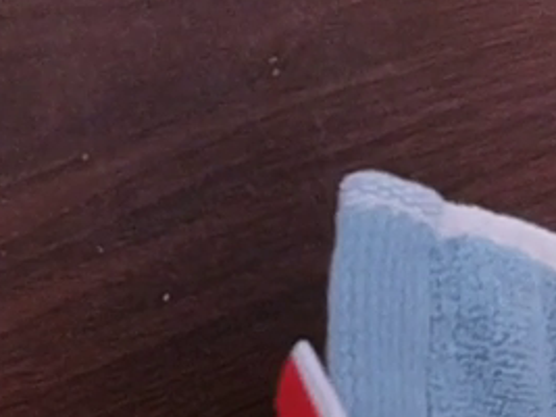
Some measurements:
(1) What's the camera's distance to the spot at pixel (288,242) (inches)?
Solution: 5.6 in
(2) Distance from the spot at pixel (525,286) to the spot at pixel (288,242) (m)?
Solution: 0.057 m
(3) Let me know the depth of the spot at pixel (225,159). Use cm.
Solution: 15.0 cm
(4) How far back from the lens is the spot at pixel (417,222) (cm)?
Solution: 8.8 cm
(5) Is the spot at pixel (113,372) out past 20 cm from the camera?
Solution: no
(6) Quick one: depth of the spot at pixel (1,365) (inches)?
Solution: 4.9 in
